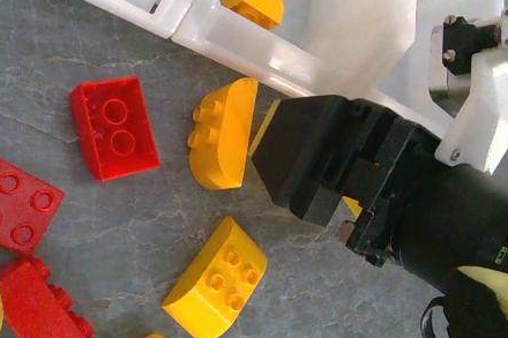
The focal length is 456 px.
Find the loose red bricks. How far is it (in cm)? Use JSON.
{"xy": [117, 127], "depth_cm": 22.5}
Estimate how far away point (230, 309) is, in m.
0.237
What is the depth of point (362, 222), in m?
0.192
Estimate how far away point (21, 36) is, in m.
0.228
